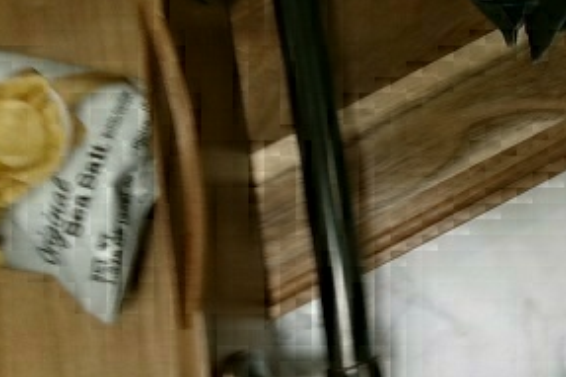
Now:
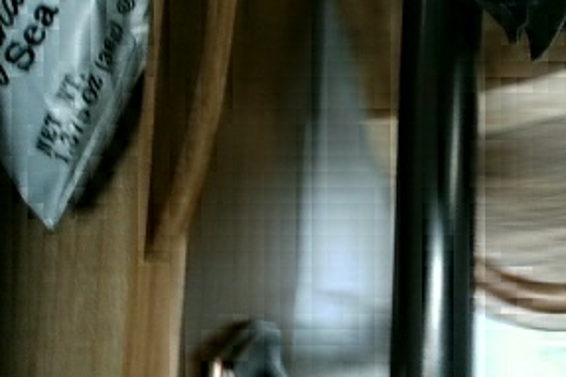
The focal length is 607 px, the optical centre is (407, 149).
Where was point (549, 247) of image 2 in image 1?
hidden
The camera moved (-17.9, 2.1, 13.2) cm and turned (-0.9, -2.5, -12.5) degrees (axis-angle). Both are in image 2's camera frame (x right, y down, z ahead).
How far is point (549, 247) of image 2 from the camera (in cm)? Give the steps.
Match in image 1: hidden, so can't triangulate
Depth by eye ≈ 22.4 cm
